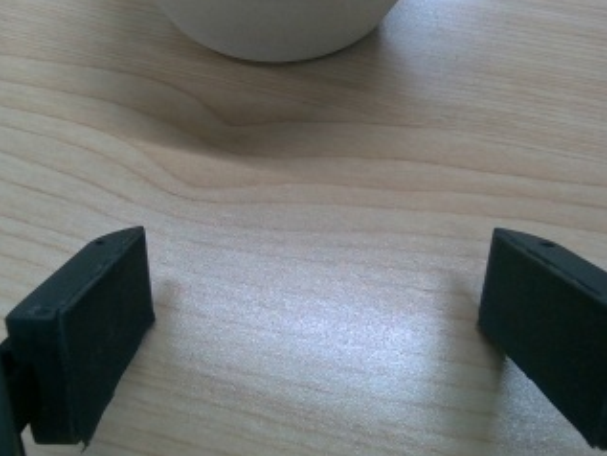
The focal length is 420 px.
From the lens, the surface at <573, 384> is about 6.9 centimeters away.
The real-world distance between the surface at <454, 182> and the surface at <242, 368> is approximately 7.8 centimeters.
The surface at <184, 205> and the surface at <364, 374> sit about 6.4 centimeters from each other.
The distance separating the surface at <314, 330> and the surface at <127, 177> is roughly 6.9 centimeters.
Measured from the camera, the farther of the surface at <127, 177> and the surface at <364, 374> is the surface at <127, 177>.
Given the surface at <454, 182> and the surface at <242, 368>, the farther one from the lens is the surface at <454, 182>.
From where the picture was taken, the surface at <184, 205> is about 11.4 centimeters away.
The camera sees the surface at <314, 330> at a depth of 10.0 centimeters.
